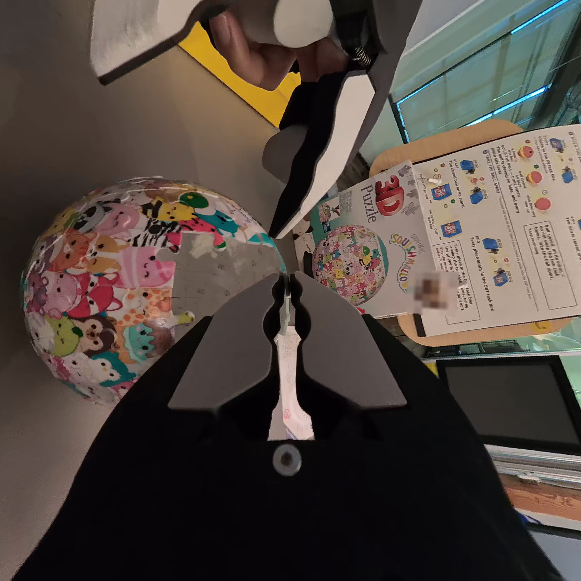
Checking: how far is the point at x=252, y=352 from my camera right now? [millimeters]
80mm.
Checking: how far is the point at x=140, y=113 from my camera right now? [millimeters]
227mm.
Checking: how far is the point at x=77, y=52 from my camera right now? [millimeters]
193mm.
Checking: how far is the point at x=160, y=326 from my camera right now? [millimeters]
92mm.
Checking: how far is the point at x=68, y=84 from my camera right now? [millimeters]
183mm.
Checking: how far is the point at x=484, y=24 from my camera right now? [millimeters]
2372mm.
